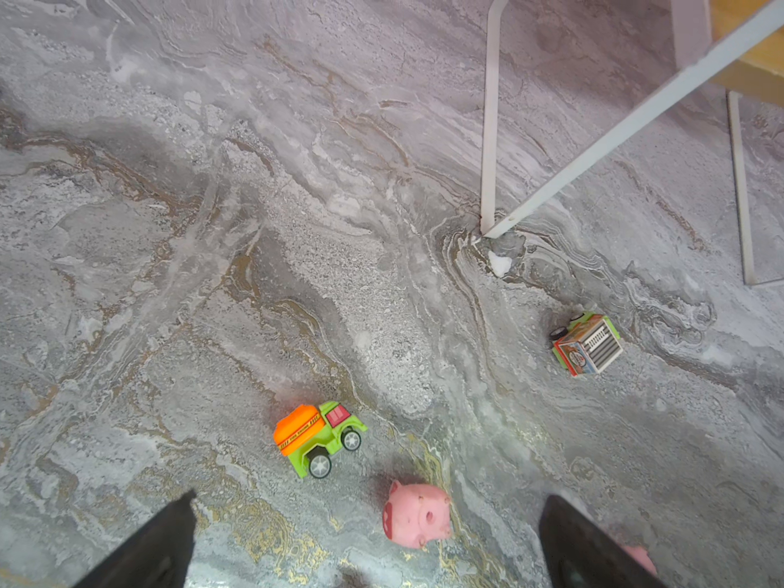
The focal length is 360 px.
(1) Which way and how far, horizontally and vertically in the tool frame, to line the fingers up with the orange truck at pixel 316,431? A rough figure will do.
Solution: The gripper should go 3 centimeters left and 6 centimeters down.
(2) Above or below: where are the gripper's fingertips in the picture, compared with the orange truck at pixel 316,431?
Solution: The gripper's fingertips appear below the orange truck at pixel 316,431 in the picture.
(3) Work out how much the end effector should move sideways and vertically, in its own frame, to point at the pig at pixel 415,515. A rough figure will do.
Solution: The alignment correction needed for the pig at pixel 415,515 in the gripper's own frame is 3 centimeters right and 11 centimeters down.
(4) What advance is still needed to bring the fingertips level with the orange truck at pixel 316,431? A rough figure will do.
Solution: Around 9 centimeters forward.
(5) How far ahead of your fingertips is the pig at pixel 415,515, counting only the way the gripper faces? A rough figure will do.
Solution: Around 7 centimeters to go.
